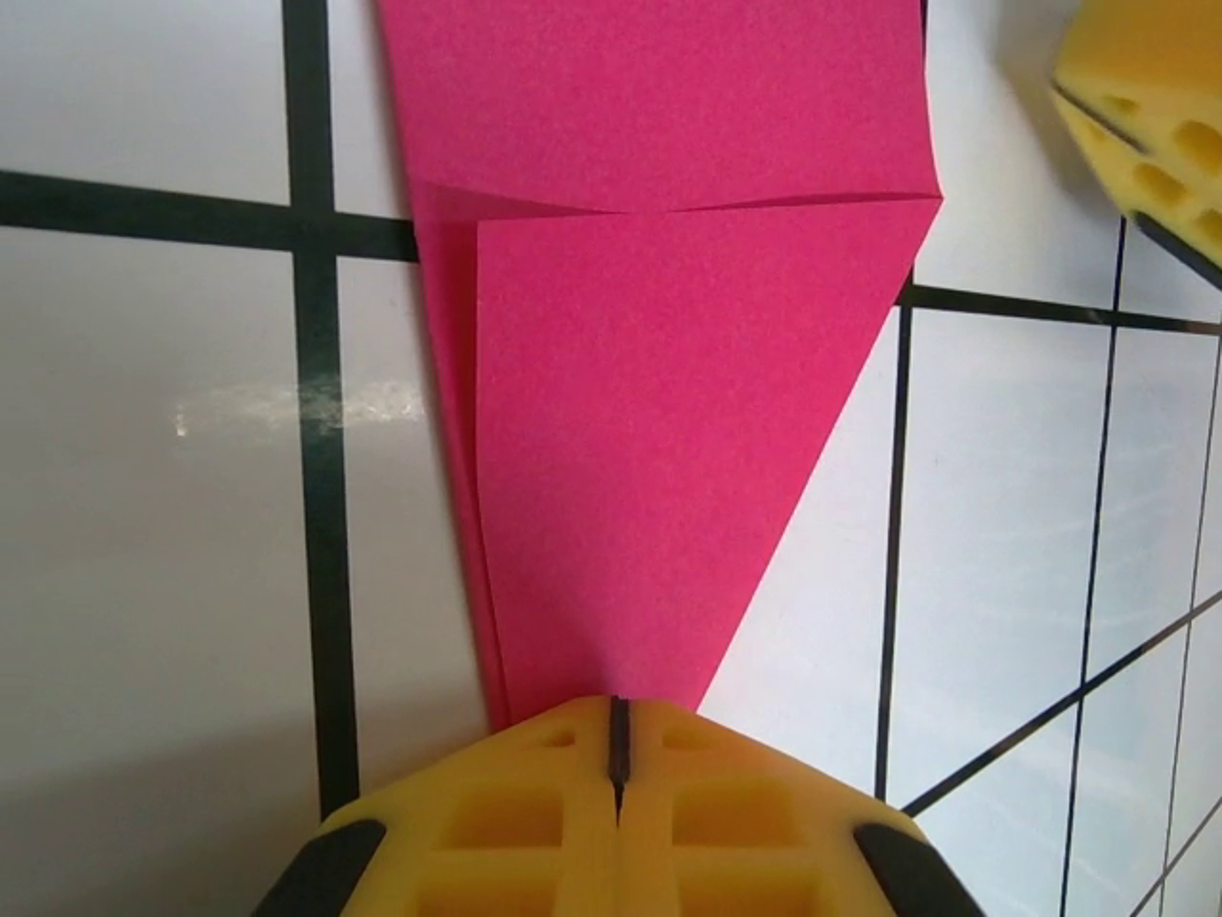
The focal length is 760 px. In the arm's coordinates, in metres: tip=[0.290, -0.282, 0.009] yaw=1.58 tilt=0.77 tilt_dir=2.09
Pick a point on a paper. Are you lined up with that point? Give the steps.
Paper: at (770, 119)
Where the gripper would land if it went straight down: (601, 728)
Gap right in the picture: about 0.028 m
Gap up in the picture: about 0.080 m
Picture right, in the arm's axes = (cos(yaw), sin(yaw)) = (cos(1.58), sin(1.58)) = (-0.009, 1.000)
Picture up, in the arm's axes = (-sin(yaw), cos(yaw)) = (-1.000, -0.009)
Move = gap right * picture right + gap up * picture up = 0.028 * (-0.009, 1.000) + 0.080 * (-1.000, -0.009) = (-0.080, 0.027) m
Goal = tip + move = (0.290, -0.282) + (-0.080, 0.027) = (0.210, -0.255) m
Length of the move = sqrt((-0.080)^2 + 0.027^2) = 0.084 m
Lined up (within 0.02 m)? 0.084 >= 0.02, so no
